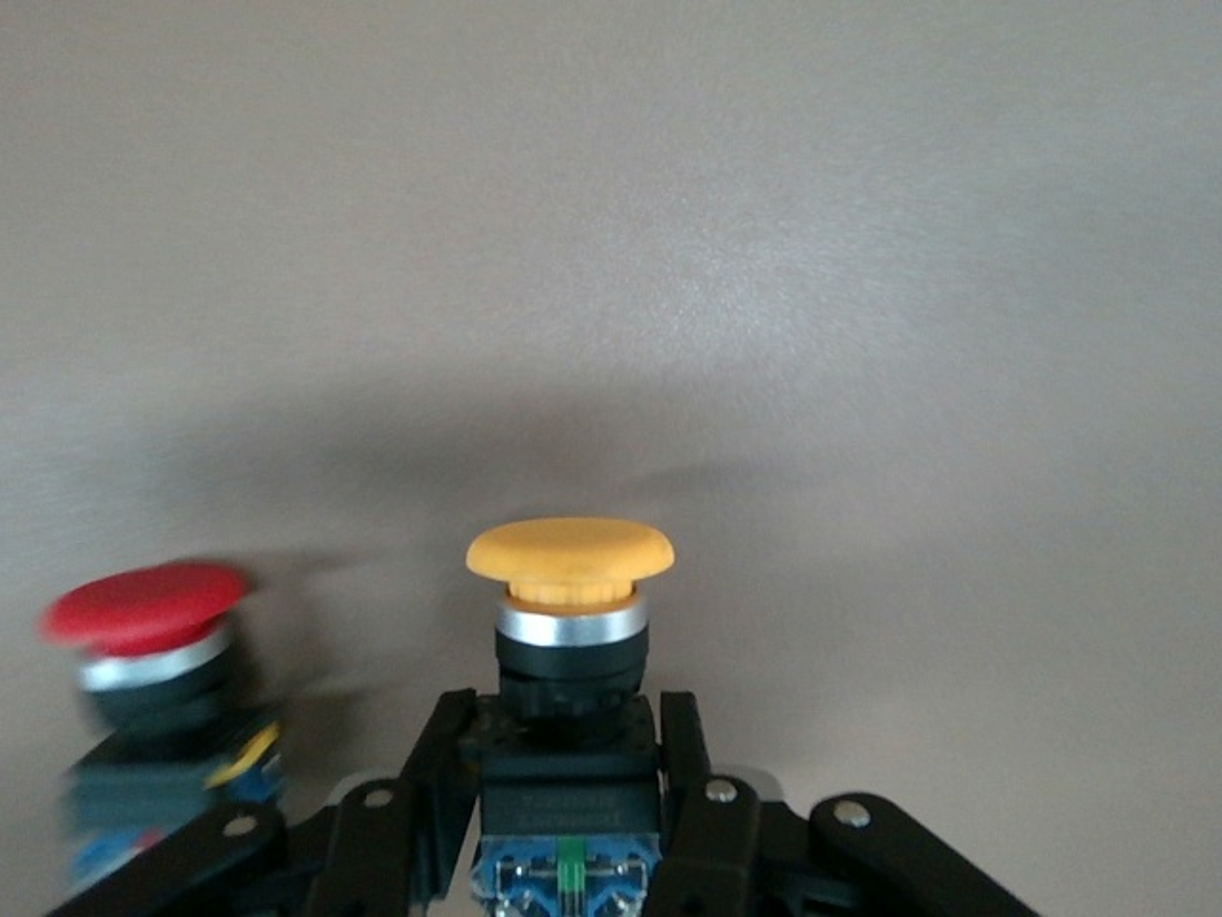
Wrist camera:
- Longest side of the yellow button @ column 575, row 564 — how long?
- around 3.8 centimetres
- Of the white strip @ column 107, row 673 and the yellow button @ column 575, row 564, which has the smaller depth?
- the yellow button
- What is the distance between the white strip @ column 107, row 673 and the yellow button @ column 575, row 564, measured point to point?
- around 10.9 centimetres
